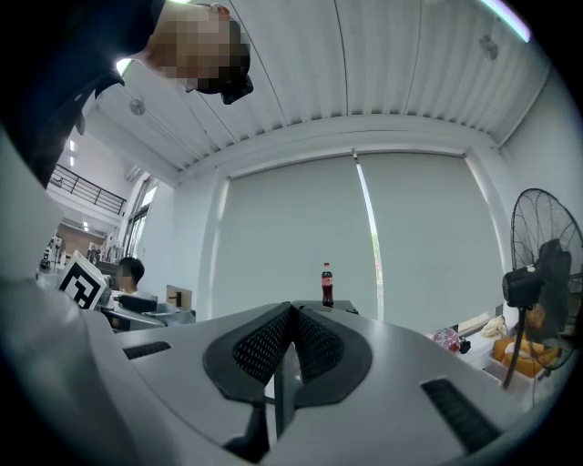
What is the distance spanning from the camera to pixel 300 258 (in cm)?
124.4

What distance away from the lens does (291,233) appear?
133.6cm

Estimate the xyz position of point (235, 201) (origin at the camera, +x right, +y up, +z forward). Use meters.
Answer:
(-0.755, 0.425, 1.672)

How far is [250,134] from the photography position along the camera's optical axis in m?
1.50

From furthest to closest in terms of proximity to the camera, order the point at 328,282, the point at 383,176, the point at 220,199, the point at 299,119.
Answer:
the point at 220,199, the point at 299,119, the point at 383,176, the point at 328,282

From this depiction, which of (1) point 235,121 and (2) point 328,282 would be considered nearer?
(2) point 328,282

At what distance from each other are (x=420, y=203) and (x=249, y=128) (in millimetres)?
2114

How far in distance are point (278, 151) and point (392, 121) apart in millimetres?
1427

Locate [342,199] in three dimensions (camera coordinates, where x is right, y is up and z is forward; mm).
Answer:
(487, 344, 1296)

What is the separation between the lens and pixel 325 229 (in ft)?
4.12

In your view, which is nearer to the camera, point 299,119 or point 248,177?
point 299,119

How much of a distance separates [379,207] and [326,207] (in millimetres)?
514

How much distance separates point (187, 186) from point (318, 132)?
211.1 cm

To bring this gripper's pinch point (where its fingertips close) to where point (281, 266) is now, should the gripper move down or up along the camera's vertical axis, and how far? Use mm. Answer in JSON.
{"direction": "down", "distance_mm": 247}

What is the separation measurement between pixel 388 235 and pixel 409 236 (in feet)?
0.68

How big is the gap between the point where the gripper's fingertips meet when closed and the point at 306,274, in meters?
1.13

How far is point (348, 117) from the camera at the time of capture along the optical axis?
124.4 centimetres

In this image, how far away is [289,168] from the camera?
159.0 centimetres

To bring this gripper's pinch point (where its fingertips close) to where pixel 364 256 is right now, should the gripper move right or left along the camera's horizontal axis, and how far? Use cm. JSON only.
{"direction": "right", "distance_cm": 61.8}

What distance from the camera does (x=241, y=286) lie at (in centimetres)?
131.4

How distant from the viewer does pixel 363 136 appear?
126.0 cm

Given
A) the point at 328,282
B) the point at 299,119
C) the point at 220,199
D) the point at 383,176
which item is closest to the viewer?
the point at 328,282

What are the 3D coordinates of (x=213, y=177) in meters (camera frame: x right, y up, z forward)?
(-1.116, 0.801, 1.672)

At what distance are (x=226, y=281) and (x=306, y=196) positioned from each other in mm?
1274

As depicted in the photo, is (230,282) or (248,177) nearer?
(230,282)

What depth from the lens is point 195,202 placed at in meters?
1.63

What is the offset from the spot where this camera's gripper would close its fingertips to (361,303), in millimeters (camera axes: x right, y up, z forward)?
(563, -519, 891)
